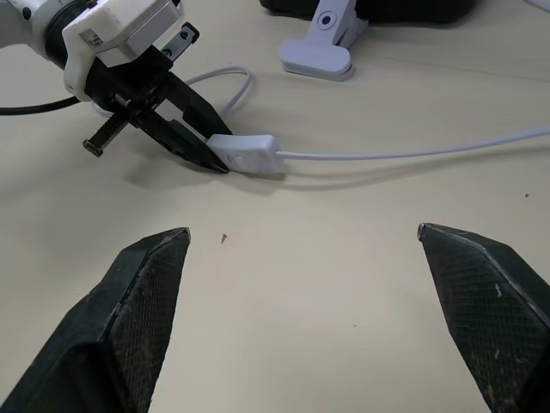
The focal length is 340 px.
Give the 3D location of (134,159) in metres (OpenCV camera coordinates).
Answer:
(-0.115, -0.040, 0.287)

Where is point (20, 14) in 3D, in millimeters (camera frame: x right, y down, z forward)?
(-160, -123, 215)

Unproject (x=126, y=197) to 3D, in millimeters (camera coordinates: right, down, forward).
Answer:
(-112, -7, 263)

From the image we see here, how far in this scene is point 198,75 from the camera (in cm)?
34.8

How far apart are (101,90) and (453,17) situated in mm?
308

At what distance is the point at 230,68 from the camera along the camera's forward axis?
347 millimetres

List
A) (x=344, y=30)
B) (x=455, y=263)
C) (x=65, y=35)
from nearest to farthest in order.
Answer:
(x=455, y=263) → (x=65, y=35) → (x=344, y=30)

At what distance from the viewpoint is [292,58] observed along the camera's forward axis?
311 mm

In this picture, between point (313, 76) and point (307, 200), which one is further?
point (313, 76)

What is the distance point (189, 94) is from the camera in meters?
0.248

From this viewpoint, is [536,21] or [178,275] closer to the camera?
[178,275]

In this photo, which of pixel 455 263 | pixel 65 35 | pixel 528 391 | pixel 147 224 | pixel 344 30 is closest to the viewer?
pixel 528 391

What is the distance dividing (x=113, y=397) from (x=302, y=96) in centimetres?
27.6

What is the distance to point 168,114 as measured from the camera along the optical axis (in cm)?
28.2

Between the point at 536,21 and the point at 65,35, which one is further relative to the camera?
the point at 536,21

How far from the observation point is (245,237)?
0.219 metres

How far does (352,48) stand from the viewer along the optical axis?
32.9cm

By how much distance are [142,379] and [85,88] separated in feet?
0.705

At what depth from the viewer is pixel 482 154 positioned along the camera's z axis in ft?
0.711

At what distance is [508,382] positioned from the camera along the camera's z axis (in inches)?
2.53

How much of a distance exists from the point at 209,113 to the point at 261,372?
0.598 ft

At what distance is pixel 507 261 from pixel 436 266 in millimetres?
24
